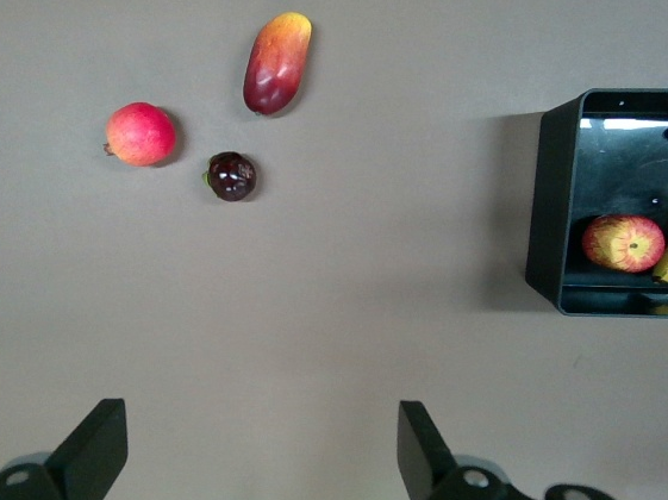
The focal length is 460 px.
[request] If the oblong red-yellow fruit at (280, 48) is struck on the side facing away from the apple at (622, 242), which way does it get knocked from the camera's view, right or left?
A. right
B. left
[reply] A. right
[request] Suppose the apple gets flicked horizontally so it crosses the whole picture before leaving. Does it go right or left?
A. left
B. right
[reply] A. left
